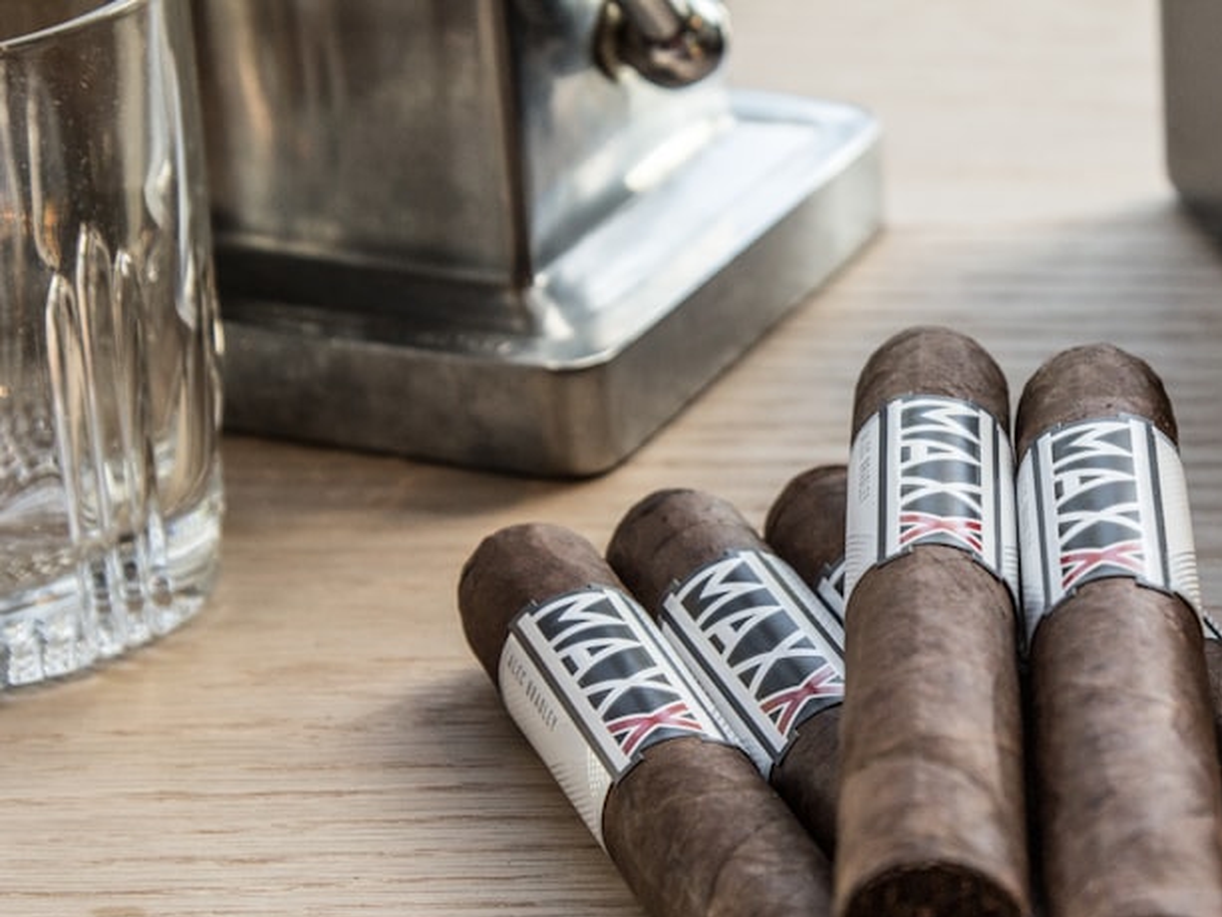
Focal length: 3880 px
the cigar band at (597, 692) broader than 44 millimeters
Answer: nope
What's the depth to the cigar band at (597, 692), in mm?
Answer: I'd estimate 557 millimeters.
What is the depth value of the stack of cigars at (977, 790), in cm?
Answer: The camera is 48.4 centimeters from the stack of cigars at (977, 790).
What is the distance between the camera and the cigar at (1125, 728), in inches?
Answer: Estimated at 19.5 inches.
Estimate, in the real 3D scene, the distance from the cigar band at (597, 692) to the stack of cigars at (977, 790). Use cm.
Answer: 9.2 centimeters or so.
